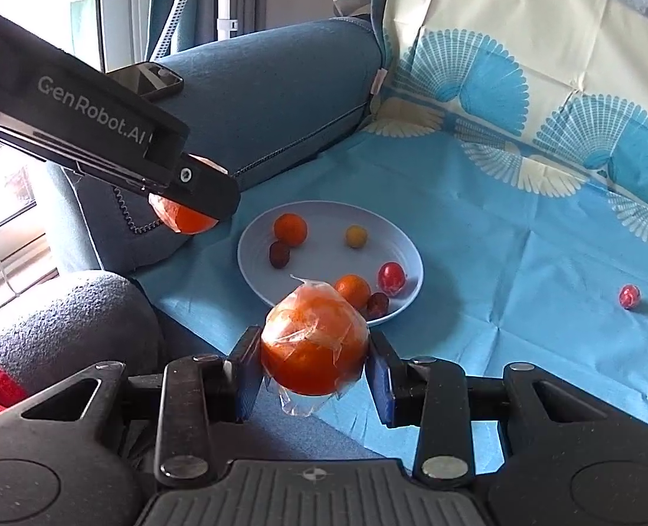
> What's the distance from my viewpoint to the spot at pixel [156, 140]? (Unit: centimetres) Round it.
Estimated at 10cm.
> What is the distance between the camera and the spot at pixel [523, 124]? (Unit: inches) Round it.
28in.
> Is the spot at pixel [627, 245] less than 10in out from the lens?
No.
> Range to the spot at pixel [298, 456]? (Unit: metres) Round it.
Roughly 0.33m from the viewpoint.
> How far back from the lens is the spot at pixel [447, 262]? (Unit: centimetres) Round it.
It's roughly 52cm from the lens.
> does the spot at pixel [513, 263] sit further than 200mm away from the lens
Yes.
